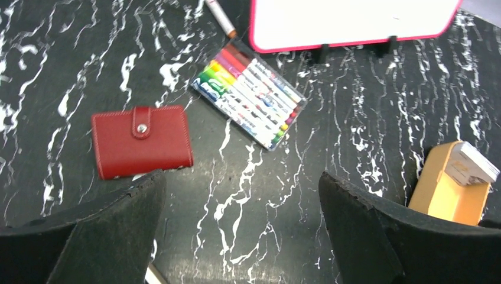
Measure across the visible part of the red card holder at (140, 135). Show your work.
Physical span ≈ 10.4 cm
Opposite edges: (94, 147), (188, 133)
Span in the image = √((188 − 94)² + (147 − 133)²) = 95 px
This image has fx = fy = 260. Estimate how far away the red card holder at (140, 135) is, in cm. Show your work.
Distance from the camera = focal length × physical span / span in the image = 260 × 10.4 / 95 = 28.5 cm
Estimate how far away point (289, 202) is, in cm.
36.2
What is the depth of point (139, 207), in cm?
11.2
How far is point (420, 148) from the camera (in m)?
0.462
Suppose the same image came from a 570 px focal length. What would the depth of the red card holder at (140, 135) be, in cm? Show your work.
Distance from the camera = focal length × physical span / span in the image = 570 × 10.4 / 95 = 62.4 cm
